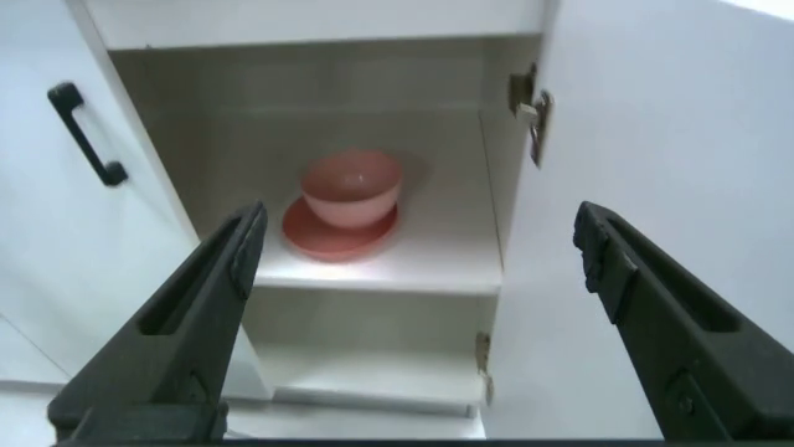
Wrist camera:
Tell me the distance from the viewpoint to the small pink dish at x=331, y=243. (Unit: cm) Leave out the unit. Answer: 52.0
Could a parallel gripper set to 20 cm close around the pink bowl at x=351, y=184? Write 1 for yes and 0 for no. Answer: 1
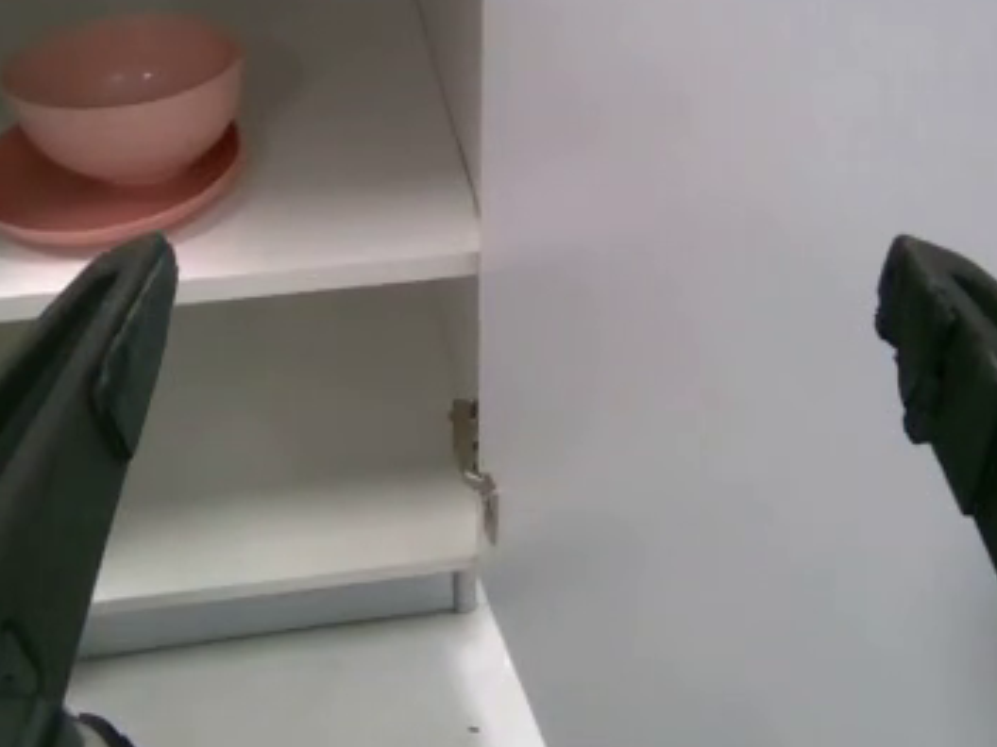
Tell me the distance from the viewpoint to the pink bowl. (Unit: cm) Leave out the unit. Answer: 49.4
